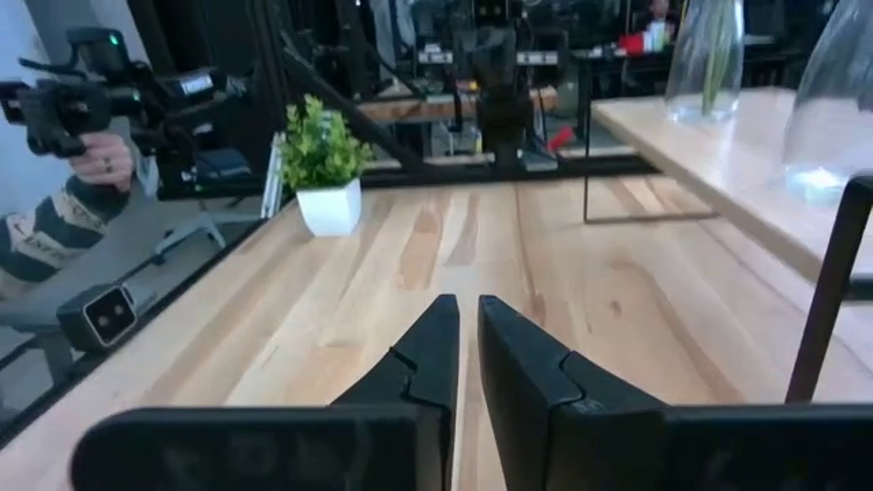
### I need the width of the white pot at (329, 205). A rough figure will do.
8 cm

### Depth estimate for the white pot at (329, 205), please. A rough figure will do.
57 cm

